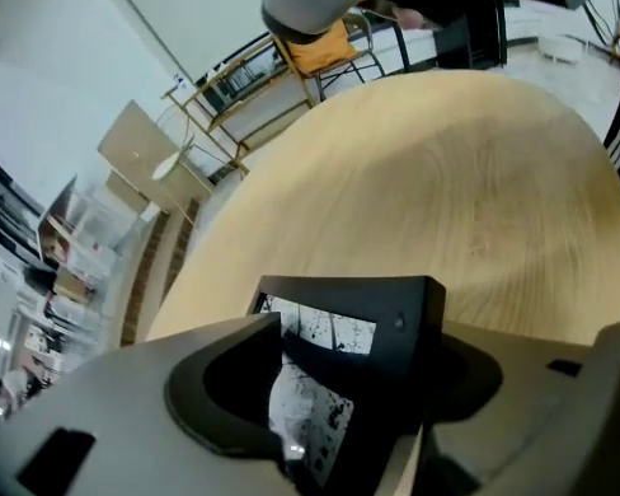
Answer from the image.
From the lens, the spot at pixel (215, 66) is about 1006 mm away.
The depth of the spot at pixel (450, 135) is 148 mm.
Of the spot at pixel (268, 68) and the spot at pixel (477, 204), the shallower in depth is the spot at pixel (477, 204).
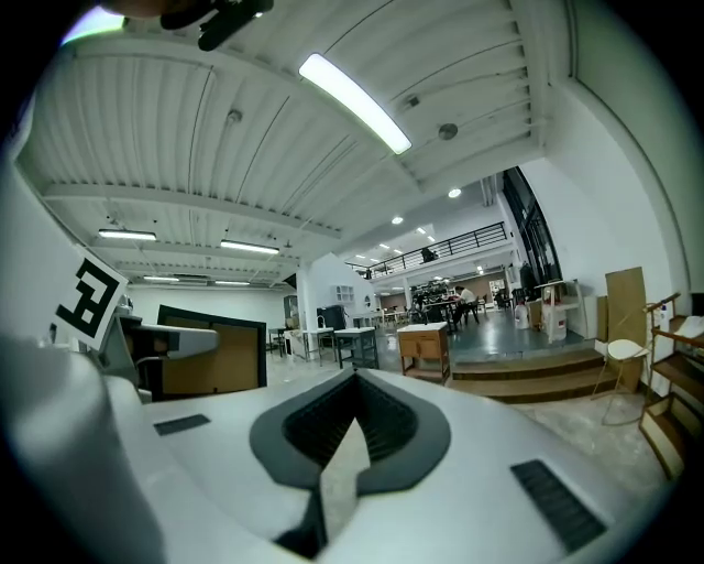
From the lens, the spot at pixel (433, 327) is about 2026 mm away.
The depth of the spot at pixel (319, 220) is 3045 mm.
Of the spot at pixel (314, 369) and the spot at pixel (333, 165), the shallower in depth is the spot at pixel (333, 165).
